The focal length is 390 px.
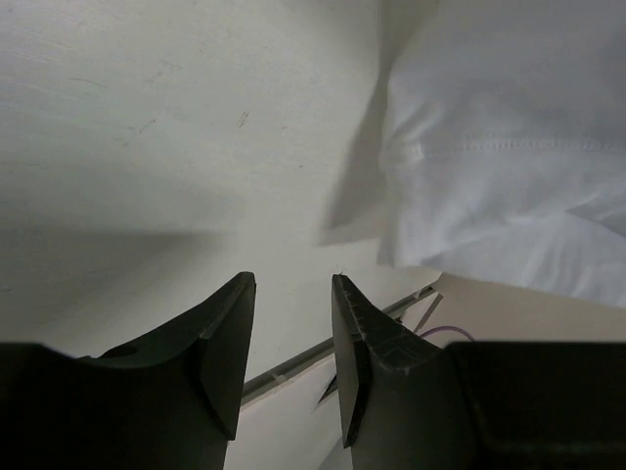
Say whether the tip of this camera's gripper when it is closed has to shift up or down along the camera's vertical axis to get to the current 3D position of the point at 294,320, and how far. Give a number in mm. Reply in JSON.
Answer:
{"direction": "down", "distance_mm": 49}

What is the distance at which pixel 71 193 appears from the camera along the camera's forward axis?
0.12 meters

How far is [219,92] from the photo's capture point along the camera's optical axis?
138 mm

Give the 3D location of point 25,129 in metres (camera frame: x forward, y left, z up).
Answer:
(0.099, 0.073, 0.028)

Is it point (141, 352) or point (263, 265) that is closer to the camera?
point (141, 352)

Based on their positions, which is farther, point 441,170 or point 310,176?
point 441,170

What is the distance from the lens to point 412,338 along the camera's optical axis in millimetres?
84

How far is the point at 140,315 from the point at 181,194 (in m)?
0.06

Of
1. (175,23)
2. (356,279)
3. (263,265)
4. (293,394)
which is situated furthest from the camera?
(293,394)

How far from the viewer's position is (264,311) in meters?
0.26

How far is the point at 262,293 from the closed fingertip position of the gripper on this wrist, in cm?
10.0

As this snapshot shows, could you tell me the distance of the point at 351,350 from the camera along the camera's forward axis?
0.08 metres

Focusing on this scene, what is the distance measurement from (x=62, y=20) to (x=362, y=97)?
0.15 metres

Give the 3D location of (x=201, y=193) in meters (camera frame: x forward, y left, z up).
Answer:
(0.158, 0.043, 0.019)

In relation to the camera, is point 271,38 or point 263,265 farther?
point 263,265

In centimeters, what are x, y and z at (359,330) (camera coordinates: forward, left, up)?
(8.9, -1.2, -2.1)

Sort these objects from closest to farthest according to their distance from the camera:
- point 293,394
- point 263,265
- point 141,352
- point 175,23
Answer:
point 141,352 → point 175,23 → point 263,265 → point 293,394

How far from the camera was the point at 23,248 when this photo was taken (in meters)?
0.12

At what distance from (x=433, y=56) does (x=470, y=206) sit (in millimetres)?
99

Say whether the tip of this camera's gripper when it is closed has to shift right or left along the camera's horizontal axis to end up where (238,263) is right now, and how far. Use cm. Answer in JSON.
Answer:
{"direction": "left", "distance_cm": 3.1}

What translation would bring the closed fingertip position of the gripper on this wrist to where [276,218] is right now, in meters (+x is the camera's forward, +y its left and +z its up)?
(0.060, 0.011, 0.028)

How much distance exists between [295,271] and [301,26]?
156 millimetres

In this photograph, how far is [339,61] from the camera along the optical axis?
0.578 feet

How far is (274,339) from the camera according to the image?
0.989 ft

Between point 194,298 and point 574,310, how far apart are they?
2.409 feet

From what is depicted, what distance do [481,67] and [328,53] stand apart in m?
0.11

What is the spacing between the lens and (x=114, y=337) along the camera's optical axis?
166 mm
